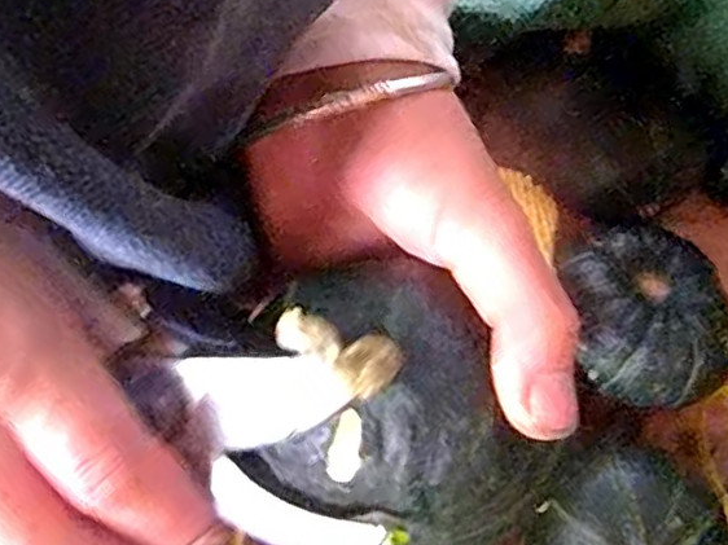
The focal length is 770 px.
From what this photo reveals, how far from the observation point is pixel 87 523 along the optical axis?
0.622 ft

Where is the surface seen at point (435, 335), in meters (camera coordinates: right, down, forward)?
(0.018, 0.016, 0.192)

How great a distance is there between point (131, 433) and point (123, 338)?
2.3 cm

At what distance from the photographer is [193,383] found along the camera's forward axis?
19.6cm

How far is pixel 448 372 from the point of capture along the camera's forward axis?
0.189 meters

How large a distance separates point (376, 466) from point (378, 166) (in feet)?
0.247

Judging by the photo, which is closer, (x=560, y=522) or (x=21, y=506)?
(x=21, y=506)

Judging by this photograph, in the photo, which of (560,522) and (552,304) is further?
(560,522)

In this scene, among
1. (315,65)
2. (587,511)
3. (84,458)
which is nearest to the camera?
(84,458)

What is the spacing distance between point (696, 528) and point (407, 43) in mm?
257

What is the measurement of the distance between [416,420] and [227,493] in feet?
0.175

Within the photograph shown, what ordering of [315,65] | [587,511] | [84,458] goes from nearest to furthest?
1. [84,458]
2. [315,65]
3. [587,511]

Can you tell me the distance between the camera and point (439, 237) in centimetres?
19.6

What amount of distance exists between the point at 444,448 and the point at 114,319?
86mm

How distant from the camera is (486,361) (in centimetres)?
18.9

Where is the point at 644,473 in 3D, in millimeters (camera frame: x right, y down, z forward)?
(128, 91, 345)

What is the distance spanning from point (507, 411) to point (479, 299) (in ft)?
0.091

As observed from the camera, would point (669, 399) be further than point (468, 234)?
Yes

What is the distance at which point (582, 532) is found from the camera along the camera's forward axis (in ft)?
1.112

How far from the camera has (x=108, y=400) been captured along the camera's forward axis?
186 millimetres

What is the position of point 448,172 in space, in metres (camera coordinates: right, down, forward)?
(0.022, -0.025, 0.194)

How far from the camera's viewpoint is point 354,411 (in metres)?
0.186

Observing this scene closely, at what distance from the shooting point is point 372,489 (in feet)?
0.625
